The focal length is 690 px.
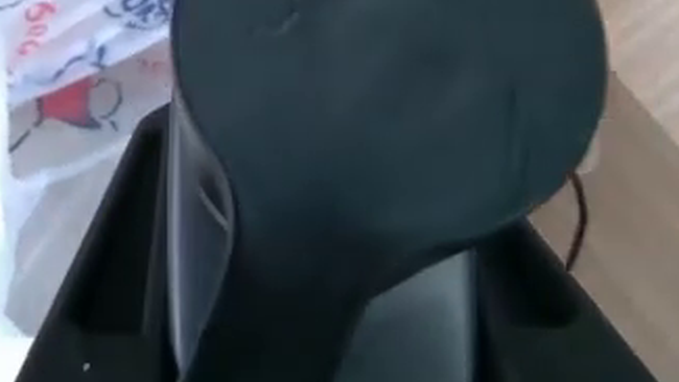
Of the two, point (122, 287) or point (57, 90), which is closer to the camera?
point (122, 287)

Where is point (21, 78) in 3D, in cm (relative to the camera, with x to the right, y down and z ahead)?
(-16.6, -5.9, 33.3)

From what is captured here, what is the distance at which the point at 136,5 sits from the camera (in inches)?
14.23

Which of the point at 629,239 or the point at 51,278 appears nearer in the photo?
the point at 51,278

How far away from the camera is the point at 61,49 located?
343 millimetres

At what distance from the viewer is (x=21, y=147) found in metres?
0.36

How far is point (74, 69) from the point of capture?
357 mm

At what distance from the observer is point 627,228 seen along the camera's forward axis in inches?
18.63

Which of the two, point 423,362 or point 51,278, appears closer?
point 423,362

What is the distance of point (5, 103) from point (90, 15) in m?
0.07

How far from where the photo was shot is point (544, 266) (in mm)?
94

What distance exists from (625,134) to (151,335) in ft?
1.58

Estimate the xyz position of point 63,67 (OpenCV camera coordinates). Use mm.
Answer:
(-150, -67, 350)

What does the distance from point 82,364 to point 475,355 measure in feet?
0.14

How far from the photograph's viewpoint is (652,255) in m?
0.47

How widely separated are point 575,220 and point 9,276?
34.9 cm

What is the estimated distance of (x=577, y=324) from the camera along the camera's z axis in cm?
8.5
